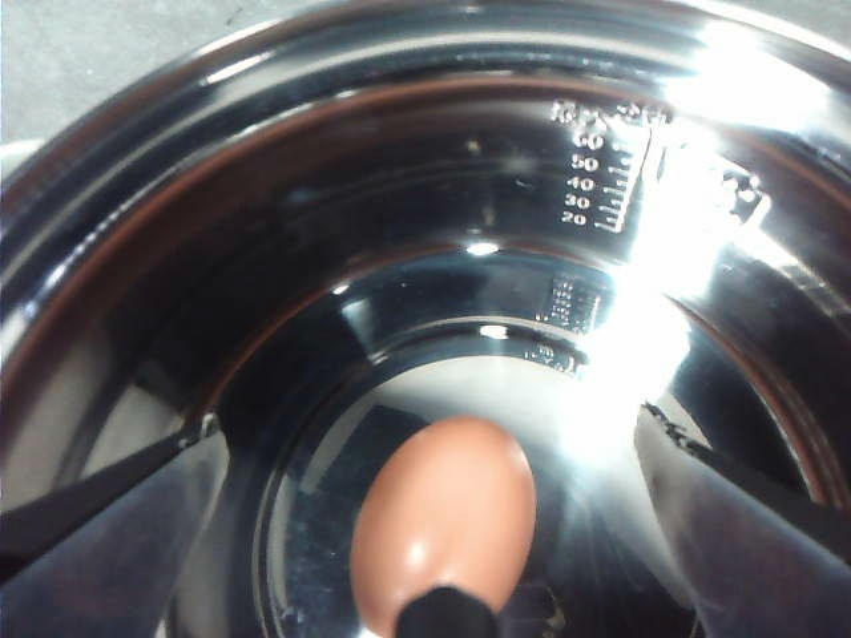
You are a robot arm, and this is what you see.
Prompt: Side offset from my fingertips to the egg located at 446,525? Answer in mm.
Response: 2 millimeters to the right.

Prompt: Vertical misalignment, gripper frame, to the egg located at 446,525: how much and which way? Answer in mm.
Response: 22 millimeters down.

